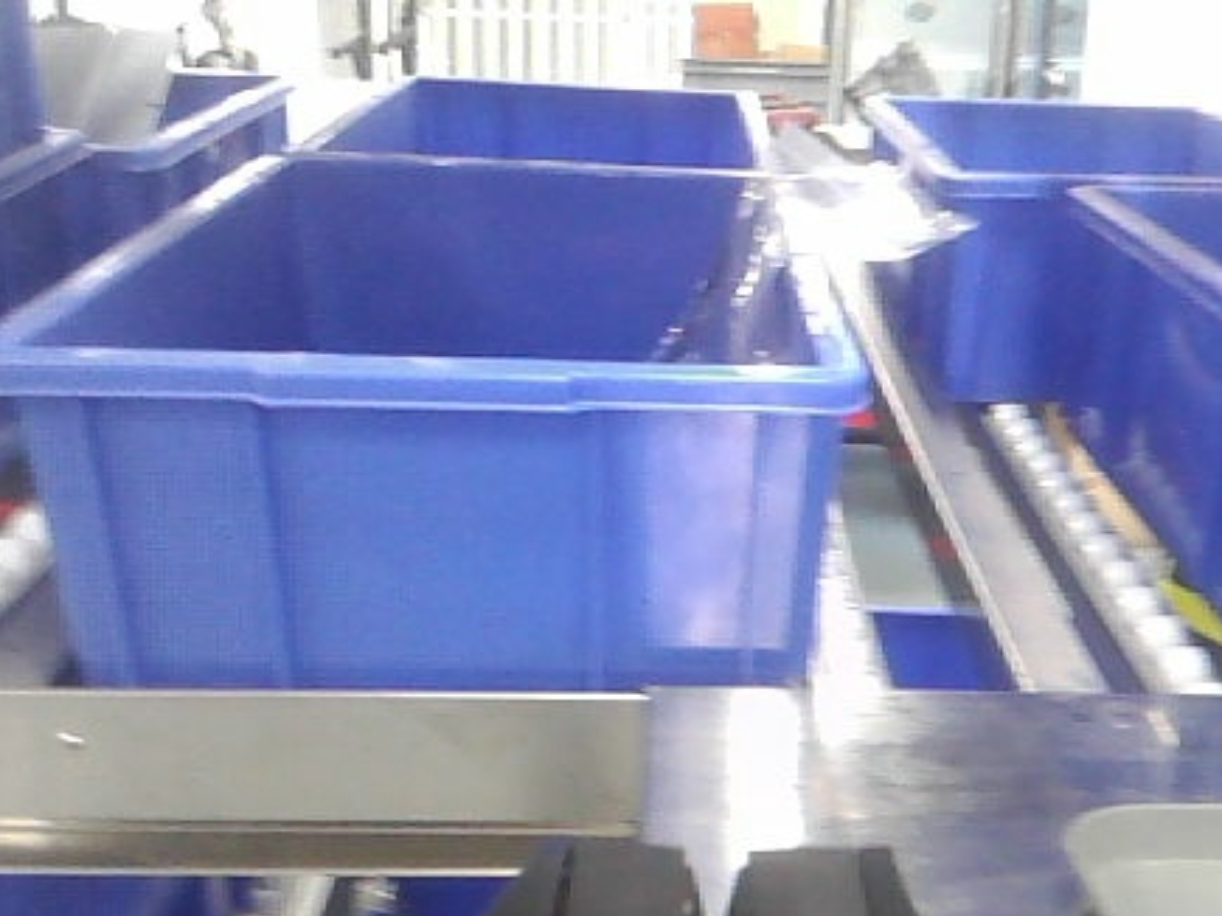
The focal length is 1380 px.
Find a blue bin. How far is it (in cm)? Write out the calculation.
Pixel: (386, 422)
Opposite edges: (23, 418), (837, 425)
Apparent size = √((837 - 23)² + (425 - 418)²) = 814 px
Actual size ≈ 32.0 cm
Distance from the camera = focal length × actual size / apparent size = 1380 × 32.0 / 814 = 54.3 cm
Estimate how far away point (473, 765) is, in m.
0.60
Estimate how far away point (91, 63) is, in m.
1.23
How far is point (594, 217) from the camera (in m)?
0.95
